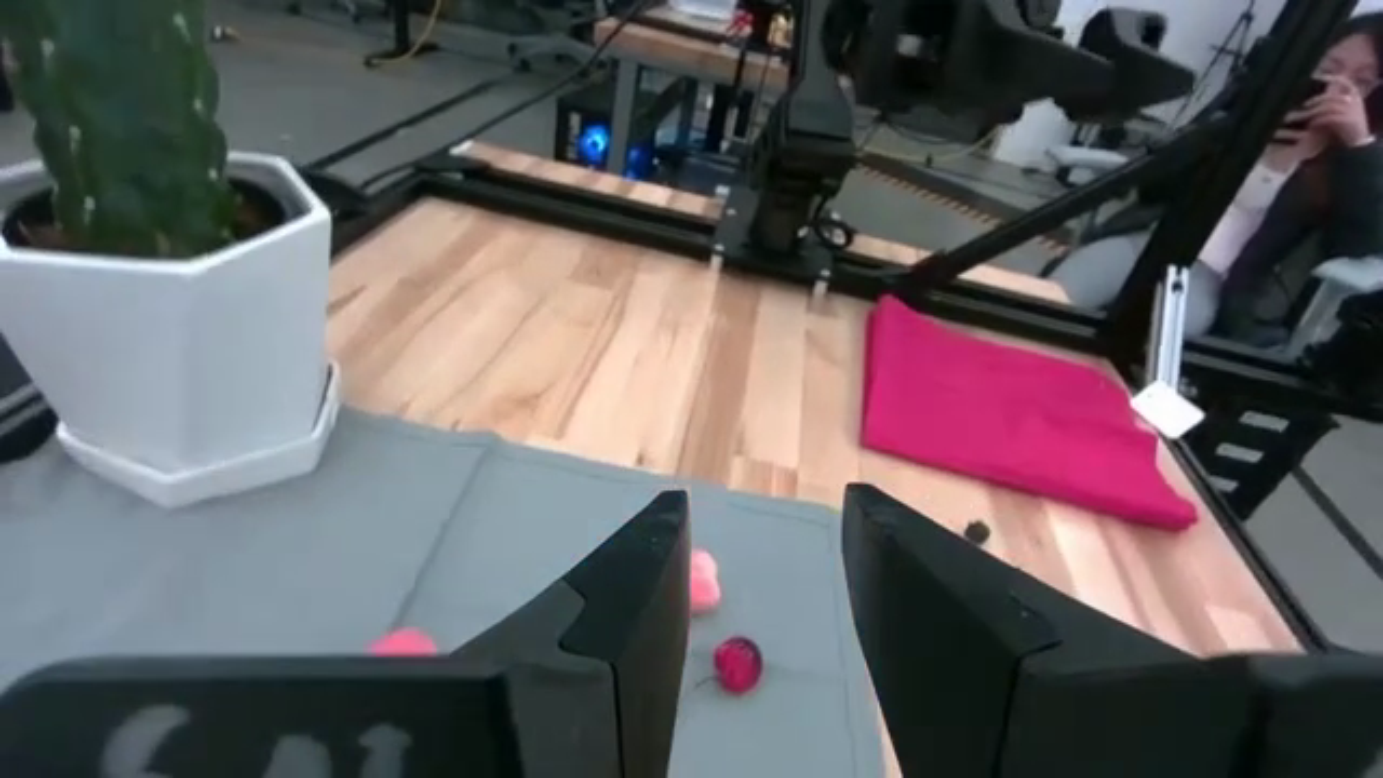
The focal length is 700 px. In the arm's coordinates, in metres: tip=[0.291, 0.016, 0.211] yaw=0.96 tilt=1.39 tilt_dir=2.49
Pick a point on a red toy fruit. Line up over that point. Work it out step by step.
Red toy fruit: pixel (737, 658)
Going straight down, the gripper lands: below the image
Gap right in the image: about 0.048 m
Gap up in the image: about 0.132 m
Image right, in the arm's axes = (cos(yaw), sin(yaw)) = (cos(0.96), sin(0.96)) = (0.574, 0.819)
Image up, in the arm's axes = (-sin(yaw), cos(yaw)) = (-0.819, 0.574)
Move = gap right * image right + gap up * image up = 0.048 * (0.574, 0.819) + 0.132 * (-0.819, 0.574) = (-0.081, 0.115) m
Target = tip + move = (0.291, 0.016) + (-0.081, 0.115) = (0.210, 0.131) m
Length of the move = sqrt((-0.081)^2 + 0.115^2) = 0.141 m
Lined up to begin with (within 0.02 m)? 0.141 >= 0.02, so no
